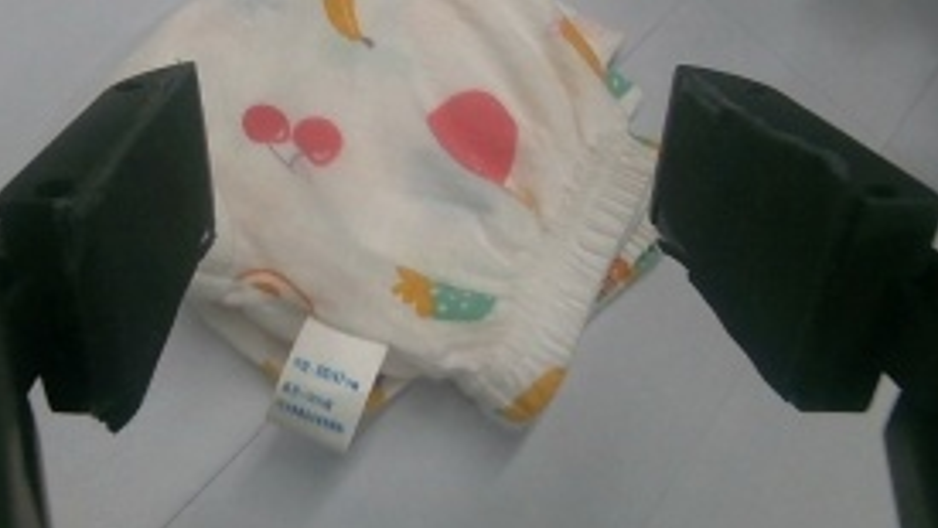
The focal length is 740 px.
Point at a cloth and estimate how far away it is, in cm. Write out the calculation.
Location: (434, 165)
Endpoints: (197, 0), (585, 322)
Apparent size = √((585 − 197)² + (322 − 0)²) = 504 px
Physical size ≈ 14.1 cm
Depth = focal length × physical size ÷ apparent size = 740 × 14.1 ÷ 504 = 20.7 cm
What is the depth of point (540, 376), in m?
0.183
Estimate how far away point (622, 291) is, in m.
0.225
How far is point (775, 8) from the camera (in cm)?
29.0
